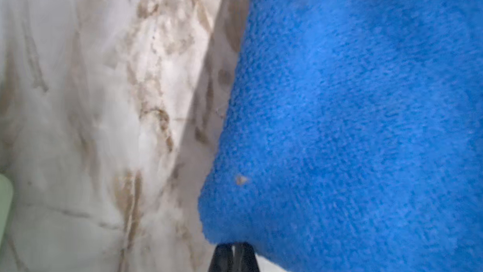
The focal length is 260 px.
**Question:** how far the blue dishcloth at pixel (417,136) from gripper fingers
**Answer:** That's about 70 mm.

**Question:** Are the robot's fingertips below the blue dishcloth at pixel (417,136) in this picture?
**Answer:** Yes.

